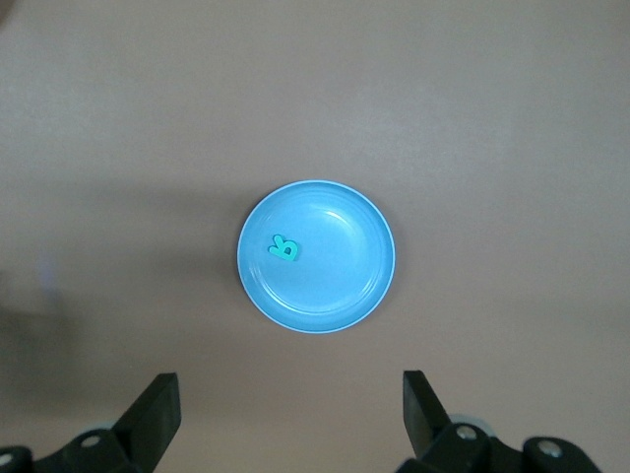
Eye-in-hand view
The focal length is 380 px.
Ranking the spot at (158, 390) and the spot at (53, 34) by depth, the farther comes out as the spot at (53, 34).
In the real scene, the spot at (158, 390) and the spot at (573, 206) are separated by 53 cm, point to point.
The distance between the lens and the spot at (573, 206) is 48 cm.
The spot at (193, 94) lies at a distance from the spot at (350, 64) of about 20 cm.
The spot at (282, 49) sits 46 cm from the camera.
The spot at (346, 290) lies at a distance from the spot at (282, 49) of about 31 cm.
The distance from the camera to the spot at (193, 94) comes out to 47 cm.
